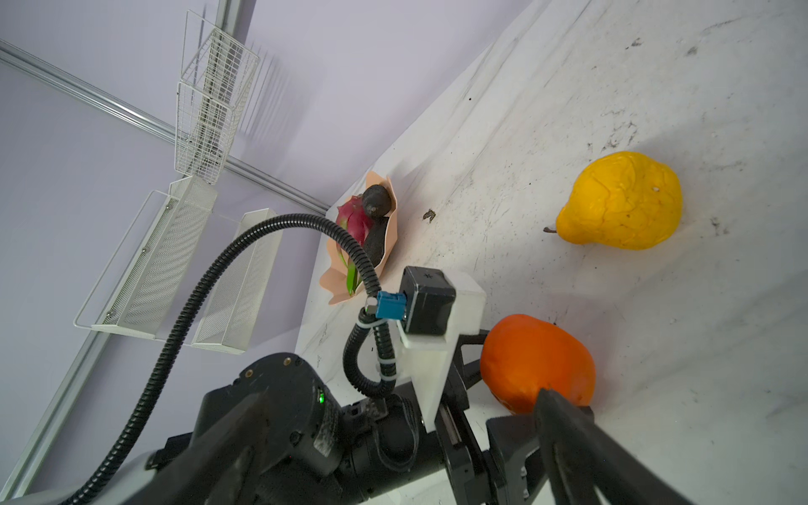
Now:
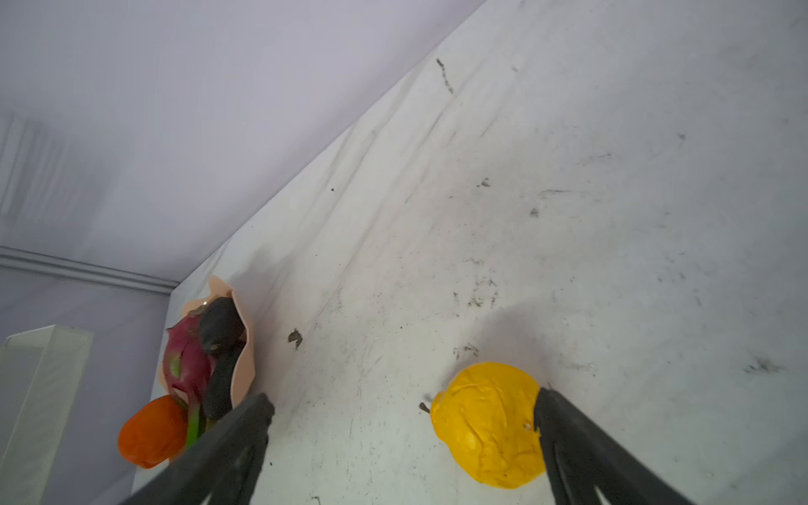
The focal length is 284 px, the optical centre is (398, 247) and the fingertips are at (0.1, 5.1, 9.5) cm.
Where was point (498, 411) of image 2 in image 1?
[627, 170]
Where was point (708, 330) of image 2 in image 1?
out of view
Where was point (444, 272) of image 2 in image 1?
[580, 130]
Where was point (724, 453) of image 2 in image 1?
out of view
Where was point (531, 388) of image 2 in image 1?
[665, 168]
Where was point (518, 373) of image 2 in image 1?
[653, 160]
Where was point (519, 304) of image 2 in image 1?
[660, 134]
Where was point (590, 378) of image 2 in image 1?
[736, 173]
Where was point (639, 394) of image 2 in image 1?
[795, 173]
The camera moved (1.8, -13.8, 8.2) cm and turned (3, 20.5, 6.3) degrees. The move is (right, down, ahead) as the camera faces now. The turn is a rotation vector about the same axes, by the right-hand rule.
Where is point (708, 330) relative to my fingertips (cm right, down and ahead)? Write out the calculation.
Match in image 1: out of view, so can't triangulate
Depth by eye ~ 16.2 cm
Right of the camera ~ 17.8 cm
Down from the camera ~ 4.4 cm
From the fingertips = (right, down, depth) - fingertips = (17.8, 4.4, 16.2) - (0.1, 5.1, 9.5) = (17.7, -0.7, 6.7) cm
Would the fingertips close on that exact spot? no
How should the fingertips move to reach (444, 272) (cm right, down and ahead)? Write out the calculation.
Match in image 1: (580, 130)
Lens distortion: small, but non-square pixels can throw off triangulation
Depth by eye ~ 28.0 cm
Right of the camera ~ 4.5 cm
Down from the camera ~ 2.3 cm
From the fingertips = (right, down, depth) - fingertips = (4.5, 2.3, 28.0) - (0.1, 5.1, 9.5) = (4.4, -2.8, 18.5) cm
Would the fingertips close on that exact spot? no
